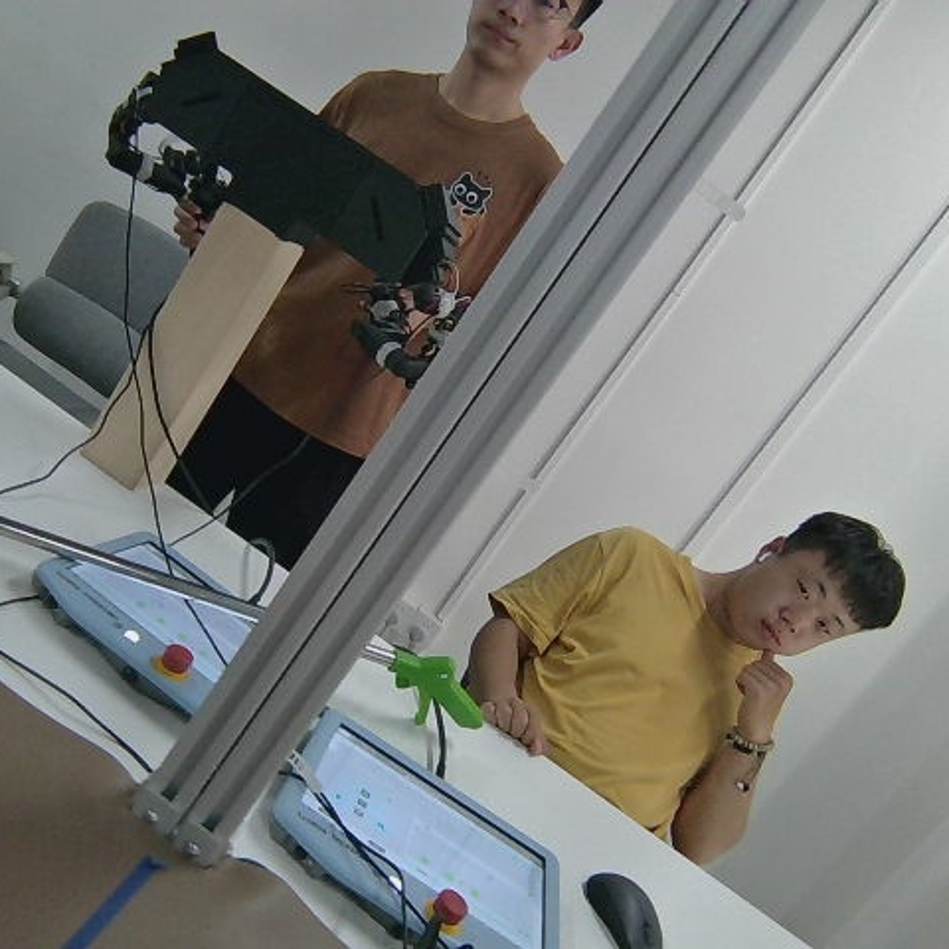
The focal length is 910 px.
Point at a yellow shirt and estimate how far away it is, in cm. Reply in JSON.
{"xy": [629, 677], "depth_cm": 147.5}
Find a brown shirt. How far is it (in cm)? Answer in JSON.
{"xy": [305, 366], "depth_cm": 157.6}
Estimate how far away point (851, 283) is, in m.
2.254
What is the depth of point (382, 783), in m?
0.921
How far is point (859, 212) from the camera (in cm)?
222.6
